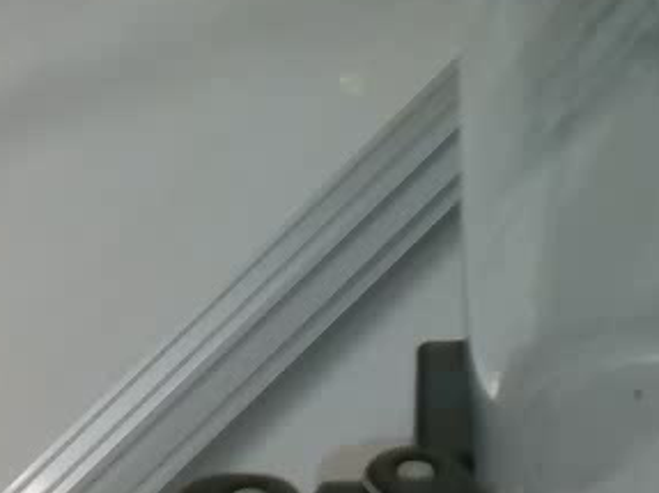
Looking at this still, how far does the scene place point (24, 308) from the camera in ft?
4.156

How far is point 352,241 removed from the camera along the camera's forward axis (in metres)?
0.955

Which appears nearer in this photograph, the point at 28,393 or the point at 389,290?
the point at 389,290

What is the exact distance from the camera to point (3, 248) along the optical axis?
1.356 m

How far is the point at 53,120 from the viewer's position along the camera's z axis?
145.7cm

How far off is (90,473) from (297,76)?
1.374 feet

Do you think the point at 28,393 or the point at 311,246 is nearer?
the point at 311,246

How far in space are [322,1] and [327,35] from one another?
0.172 feet

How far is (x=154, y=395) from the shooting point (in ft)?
3.158

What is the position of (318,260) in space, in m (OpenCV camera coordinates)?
(-0.008, 0.009, 0.947)

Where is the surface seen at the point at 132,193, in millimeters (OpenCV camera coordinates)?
(-177, -48, 1272)

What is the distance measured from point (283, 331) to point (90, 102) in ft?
1.827

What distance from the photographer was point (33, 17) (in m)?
1.648

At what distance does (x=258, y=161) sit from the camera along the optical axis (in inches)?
46.50

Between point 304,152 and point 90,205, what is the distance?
0.254 metres

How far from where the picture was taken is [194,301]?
1116mm

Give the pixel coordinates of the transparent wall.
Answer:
(575, 173)
